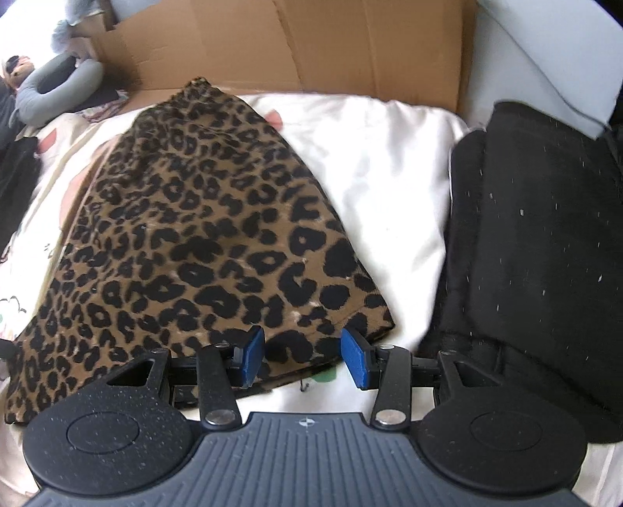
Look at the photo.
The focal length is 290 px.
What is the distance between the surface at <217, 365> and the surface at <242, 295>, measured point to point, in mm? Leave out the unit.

116

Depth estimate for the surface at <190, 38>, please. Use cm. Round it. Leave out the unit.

37

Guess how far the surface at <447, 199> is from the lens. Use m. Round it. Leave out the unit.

0.21

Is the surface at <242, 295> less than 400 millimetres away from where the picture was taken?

Yes

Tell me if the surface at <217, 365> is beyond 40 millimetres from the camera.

Yes

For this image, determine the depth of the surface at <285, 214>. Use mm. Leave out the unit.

216

